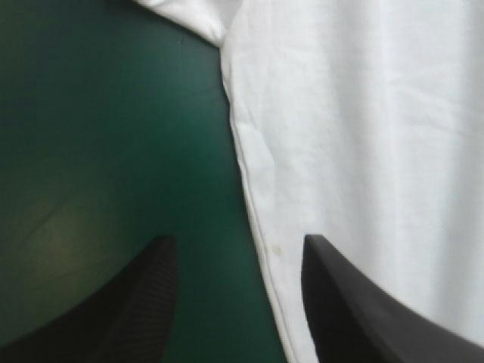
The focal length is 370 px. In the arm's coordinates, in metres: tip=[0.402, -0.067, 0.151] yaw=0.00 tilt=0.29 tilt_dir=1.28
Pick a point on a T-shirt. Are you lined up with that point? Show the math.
T-shirt: at (355, 96)
Going straight down, the gripper lands at: (231, 217)
Offset right in the picture ≈ 0.060 m
Offset up in the picture ≈ 0.056 m
Picture right, in the arm's axes = (cos(yaw), sin(yaw)) = (cos(0.00), sin(0.00)) = (1.000, 0.000)
Picture up, in the arm's axes = (-sin(yaw), cos(yaw)) = (0.000, 1.000)
Move = offset right · picture right + offset up · picture up = 0.060 · (1.000, 0.000) + 0.056 · (0.000, 1.000) = (0.060, 0.056) m
Target = tip + move = (0.402, -0.067) + (0.060, 0.056) = (0.462, -0.011) m
Length of the move = √(0.060² + 0.056²) = 0.082 m
Lined up (within 0.02 m)? 0.082 ≥ 0.02, so no
